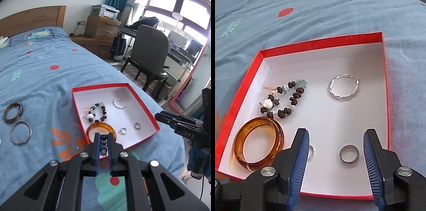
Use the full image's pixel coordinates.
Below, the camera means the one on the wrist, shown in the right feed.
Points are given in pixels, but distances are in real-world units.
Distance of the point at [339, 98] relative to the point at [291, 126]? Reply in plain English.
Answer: 7.1cm
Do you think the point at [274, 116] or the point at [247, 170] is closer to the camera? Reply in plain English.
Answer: The point at [247, 170], I think.
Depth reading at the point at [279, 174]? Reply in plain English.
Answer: That's 8.2cm.
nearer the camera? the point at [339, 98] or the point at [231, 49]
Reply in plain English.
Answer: Should be the point at [339, 98].
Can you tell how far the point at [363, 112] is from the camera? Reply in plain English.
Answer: I'd say 22.5cm.
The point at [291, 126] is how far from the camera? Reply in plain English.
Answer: It's roughly 25.0cm from the lens.
